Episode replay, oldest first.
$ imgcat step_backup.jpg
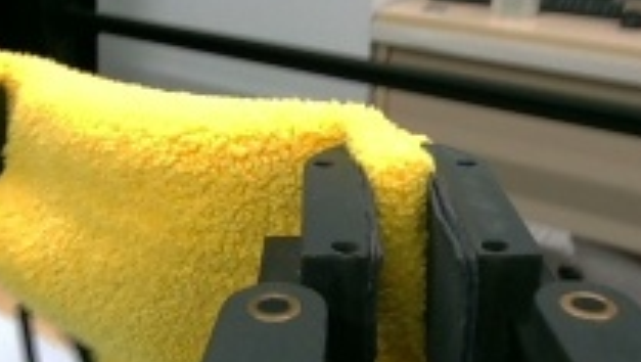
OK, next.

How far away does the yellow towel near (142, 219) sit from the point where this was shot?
14.1 centimetres
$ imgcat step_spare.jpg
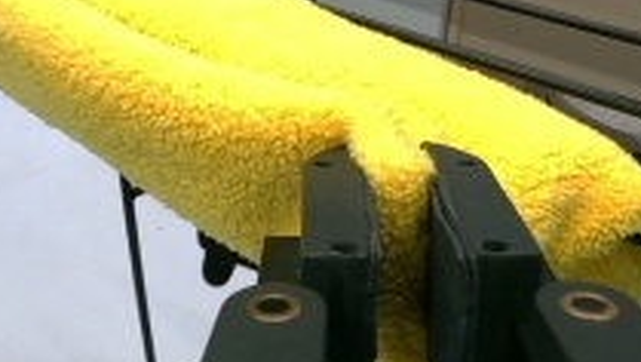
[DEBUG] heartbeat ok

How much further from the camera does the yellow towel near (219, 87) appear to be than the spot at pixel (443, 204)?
2.8 centimetres
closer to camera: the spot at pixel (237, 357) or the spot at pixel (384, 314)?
the spot at pixel (237, 357)
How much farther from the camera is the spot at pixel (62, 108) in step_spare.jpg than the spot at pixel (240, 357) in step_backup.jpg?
7.1 centimetres
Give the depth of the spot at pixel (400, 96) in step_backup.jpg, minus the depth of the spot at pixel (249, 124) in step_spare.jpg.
140.6 centimetres
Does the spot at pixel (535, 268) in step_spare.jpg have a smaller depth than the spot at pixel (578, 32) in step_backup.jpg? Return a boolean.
true
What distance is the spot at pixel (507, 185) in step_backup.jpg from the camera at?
145.5 centimetres
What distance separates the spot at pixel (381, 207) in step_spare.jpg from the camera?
9.4 centimetres
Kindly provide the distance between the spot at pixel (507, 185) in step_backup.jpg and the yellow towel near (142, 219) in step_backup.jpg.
138.8 centimetres
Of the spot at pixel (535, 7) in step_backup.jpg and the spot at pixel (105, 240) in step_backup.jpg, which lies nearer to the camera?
the spot at pixel (105, 240) in step_backup.jpg
